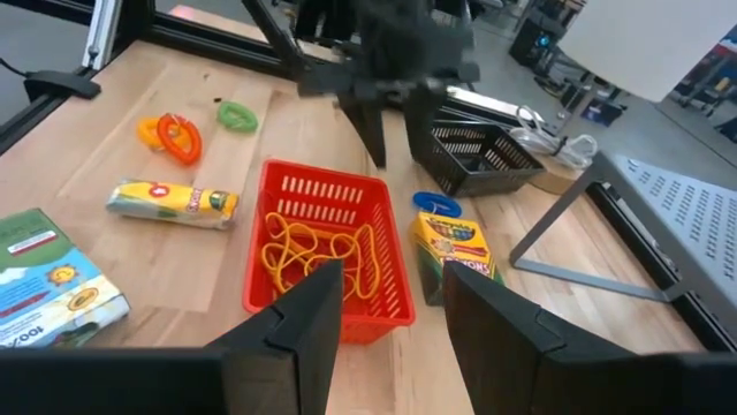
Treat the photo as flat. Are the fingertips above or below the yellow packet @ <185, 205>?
below
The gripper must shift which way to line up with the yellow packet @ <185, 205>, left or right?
left
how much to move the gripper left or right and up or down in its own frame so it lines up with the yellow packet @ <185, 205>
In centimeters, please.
left: 15.6, down: 4.8
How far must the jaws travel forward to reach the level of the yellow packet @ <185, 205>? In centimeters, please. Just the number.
19.1
